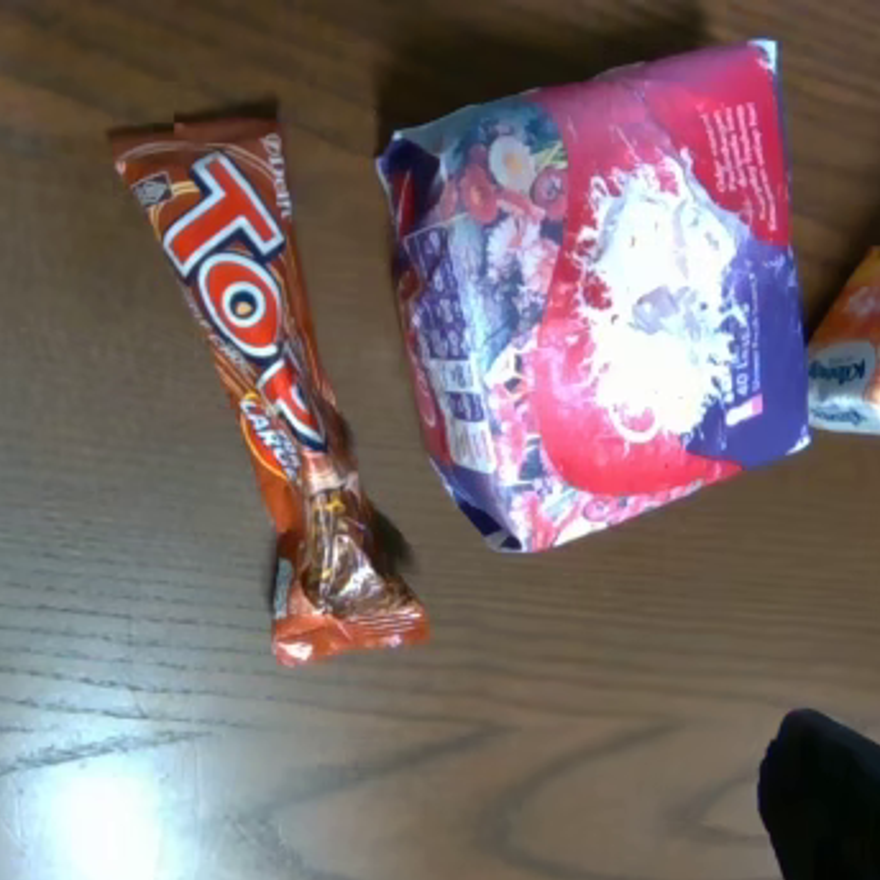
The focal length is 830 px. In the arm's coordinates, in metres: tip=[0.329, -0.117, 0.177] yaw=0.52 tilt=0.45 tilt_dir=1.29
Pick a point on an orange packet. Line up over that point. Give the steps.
Orange packet: pixel (200, 167)
Spot straight below the gripper: (176, 481)
Gap right in the image ≈ 0.006 m
Gap up in the image ≈ 0.095 m
Image right, in the arm's axes = (cos(yaw), sin(yaw)) = (cos(0.52), sin(0.52)) = (0.868, 0.497)
Image up, in the arm's axes = (-sin(yaw), cos(yaw)) = (-0.497, 0.868)
Move = gap right · image right + gap up · image up = 0.006 · (0.868, 0.497) + 0.095 · (-0.497, 0.868) = (-0.042, 0.085) m
Target = tip + move = (0.329, -0.117) + (-0.042, 0.085) = (0.287, -0.032) m
Distance to move = √((-0.042)² + 0.085²) = 0.095 m
Already lined up (within 0.02 m)? 0.095 ≥ 0.02, so no
